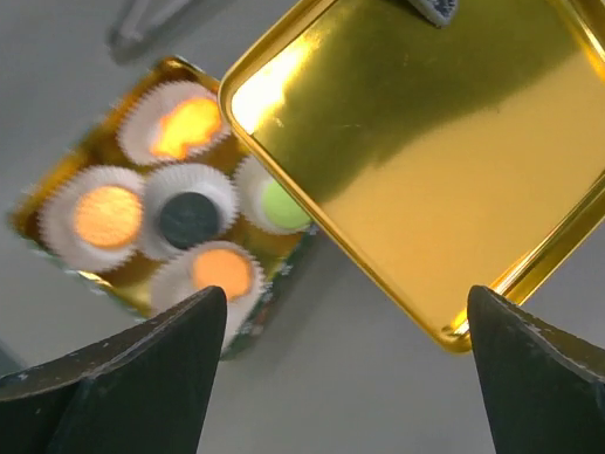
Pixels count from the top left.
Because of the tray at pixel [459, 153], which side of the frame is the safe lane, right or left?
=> Left.
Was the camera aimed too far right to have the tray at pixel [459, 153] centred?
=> No.
